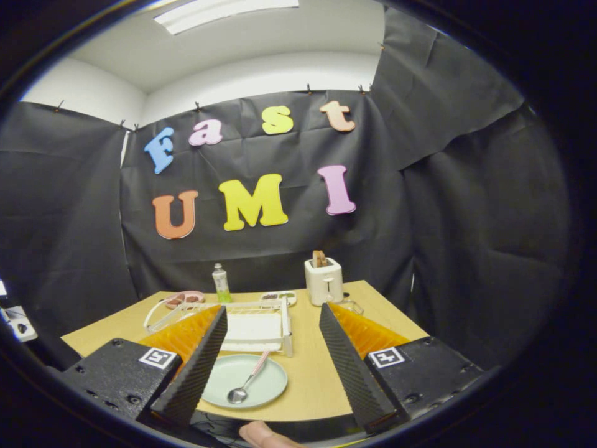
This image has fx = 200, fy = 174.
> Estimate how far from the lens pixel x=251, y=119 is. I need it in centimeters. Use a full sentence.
The camera sees pixel x=251, y=119 at a depth of 108.5 centimeters.
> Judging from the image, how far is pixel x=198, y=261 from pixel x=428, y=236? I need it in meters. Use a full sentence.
A straight line from pixel x=198, y=261 to pixel x=428, y=236 would be 1.253 meters long.
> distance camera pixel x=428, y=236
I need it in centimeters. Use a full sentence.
The distance between the lens and pixel x=428, y=236 is 89.5 centimeters.
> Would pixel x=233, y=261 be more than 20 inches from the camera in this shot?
Yep.
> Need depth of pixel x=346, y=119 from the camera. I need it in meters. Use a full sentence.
From the lens, pixel x=346, y=119 is about 1.112 meters away.
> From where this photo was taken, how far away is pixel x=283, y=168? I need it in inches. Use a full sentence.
From the viewpoint of this photo, pixel x=283, y=168 is 42.4 inches away.
